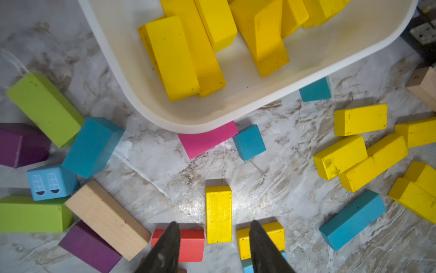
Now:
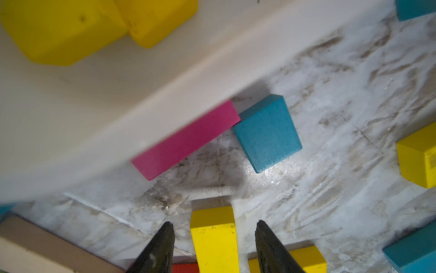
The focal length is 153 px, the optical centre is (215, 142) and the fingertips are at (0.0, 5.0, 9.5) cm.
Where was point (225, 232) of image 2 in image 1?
[226, 196]
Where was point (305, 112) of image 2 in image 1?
[268, 135]
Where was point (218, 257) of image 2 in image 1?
[220, 216]
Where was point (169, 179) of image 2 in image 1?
[196, 164]
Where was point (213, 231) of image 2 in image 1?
[219, 195]
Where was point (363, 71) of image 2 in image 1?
[292, 119]
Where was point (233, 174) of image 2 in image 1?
[231, 165]
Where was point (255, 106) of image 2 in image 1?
[245, 128]
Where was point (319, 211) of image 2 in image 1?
[278, 195]
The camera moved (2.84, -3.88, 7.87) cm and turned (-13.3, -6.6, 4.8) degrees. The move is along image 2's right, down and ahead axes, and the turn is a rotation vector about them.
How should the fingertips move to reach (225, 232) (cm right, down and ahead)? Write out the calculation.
Match in image 1: (226, 196)
Lens distortion: small
Without the rotation = (226, 196) rotated by (13.3, 6.6, -4.8) degrees = (246, 157)
Disparity in y = 157 - 232 = -75 px
Pixels from centre = 157 - 142 = 15 px
Depth = (focal length * move down - pixels from centre * move ahead) / disparity = (153 * (-3.88) - 15 * 7.87) / (-75) = (-593.64 - 118.05) / (-75) = -711.69 / (-75) = 9.5 cm
Right of the camera ~ 0.6 cm
Down from the camera ~ 5.2 cm
Offset = (right, down, depth) - fingertips = (0.6, 5.2, 9.5) - (0.0, 5.0, 9.5) = (0.6, 0.2, 0.0) cm
Between the fingers? yes
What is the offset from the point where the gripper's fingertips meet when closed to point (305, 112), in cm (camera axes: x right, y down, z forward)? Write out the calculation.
Match in image 1: (268, 135)
Lens distortion: small
Without the rotation = (268, 135) rotated by (13.3, 6.6, -4.8) degrees = (289, 91)
Disparity in y = 91 - 112 = -21 px
Pixels from centre = 91 - 142 = -51 px
Depth = (focal length * move down - pixels from centre * move ahead) / disparity = (153 * (-3.88) - (-51) * 7.87) / (-21) = (-593.64 - (-401.37)) / (-21) = -192.27 / (-21) = 9.2 cm
Right of the camera ~ 5.4 cm
Down from the camera ~ -1.6 cm
Offset = (right, down, depth) - fingertips = (5.4, -1.6, 9.2) - (0.0, 5.0, 9.5) = (5.4, -6.6, -0.3) cm
Between the fingers? no
